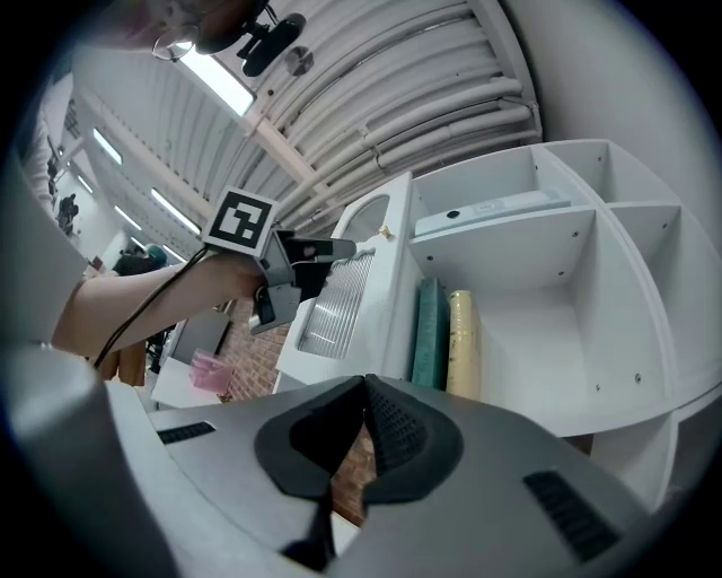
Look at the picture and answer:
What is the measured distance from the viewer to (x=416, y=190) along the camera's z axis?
53.9 centimetres

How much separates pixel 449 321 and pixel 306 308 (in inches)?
14.32

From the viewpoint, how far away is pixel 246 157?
153.4 centimetres

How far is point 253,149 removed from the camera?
1.440 metres

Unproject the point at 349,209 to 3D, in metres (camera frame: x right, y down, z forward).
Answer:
(-0.062, -0.332, 0.688)

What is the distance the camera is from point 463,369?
256mm

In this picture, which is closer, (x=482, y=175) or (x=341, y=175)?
(x=482, y=175)

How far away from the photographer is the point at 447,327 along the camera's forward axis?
0.347 meters

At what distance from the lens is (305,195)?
1.598 metres

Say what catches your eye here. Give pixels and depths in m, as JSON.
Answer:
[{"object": "door", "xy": [339, 299], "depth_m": 0.404}]

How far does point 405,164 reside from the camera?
1.053 m

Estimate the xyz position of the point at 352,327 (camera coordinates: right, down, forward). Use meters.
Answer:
(-0.022, 0.080, 0.326)

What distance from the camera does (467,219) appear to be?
0.300 meters

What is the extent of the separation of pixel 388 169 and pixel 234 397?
226.1 centimetres

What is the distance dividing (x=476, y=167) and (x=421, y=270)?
403 mm

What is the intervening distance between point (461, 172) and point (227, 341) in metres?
2.873

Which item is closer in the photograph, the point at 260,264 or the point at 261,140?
the point at 260,264

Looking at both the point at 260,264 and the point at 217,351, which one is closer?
the point at 260,264
